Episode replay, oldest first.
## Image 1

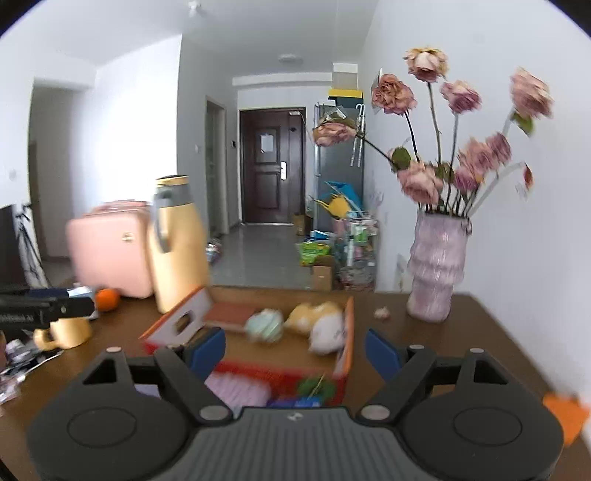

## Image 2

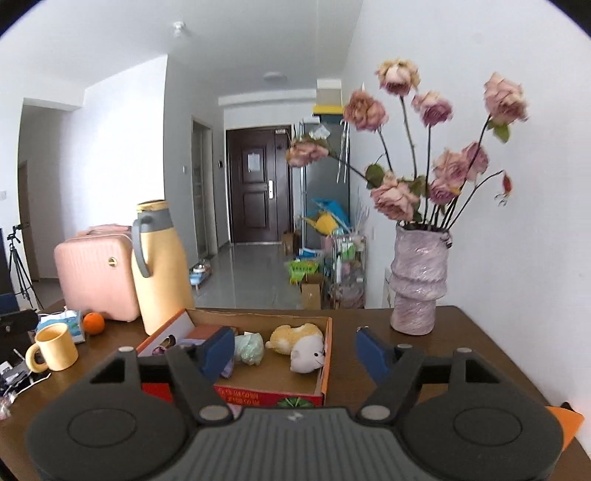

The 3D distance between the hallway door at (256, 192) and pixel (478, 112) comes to 173.3 inches.
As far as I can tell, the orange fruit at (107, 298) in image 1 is 22.6 inches from the camera.
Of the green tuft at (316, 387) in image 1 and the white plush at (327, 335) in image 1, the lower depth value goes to the green tuft.
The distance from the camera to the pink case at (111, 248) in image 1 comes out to 23.2 inches.
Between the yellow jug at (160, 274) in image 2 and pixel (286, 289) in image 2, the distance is 94.0 inches.
